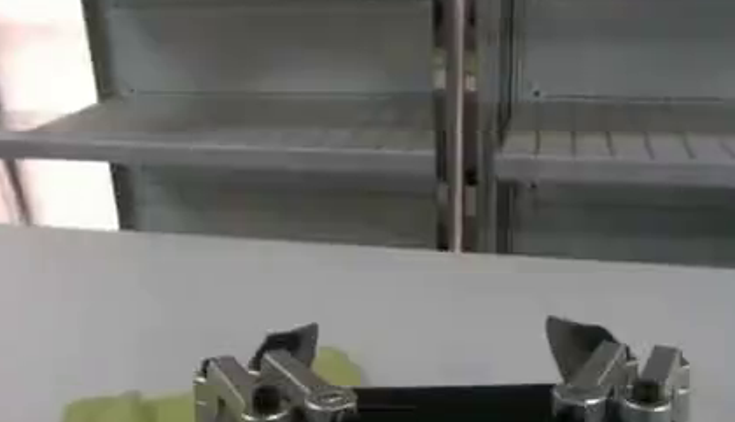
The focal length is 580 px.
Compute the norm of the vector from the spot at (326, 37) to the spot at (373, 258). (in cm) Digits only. 93.7
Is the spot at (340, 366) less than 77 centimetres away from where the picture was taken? Yes.
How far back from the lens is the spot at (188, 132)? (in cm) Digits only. 114.5
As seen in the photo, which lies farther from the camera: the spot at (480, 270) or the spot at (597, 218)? spot at (597, 218)
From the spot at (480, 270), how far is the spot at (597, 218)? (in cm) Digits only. 90.2
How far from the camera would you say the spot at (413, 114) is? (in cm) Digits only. 116.3
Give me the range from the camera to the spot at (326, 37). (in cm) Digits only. 128.9
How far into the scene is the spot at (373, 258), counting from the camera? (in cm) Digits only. 45.4
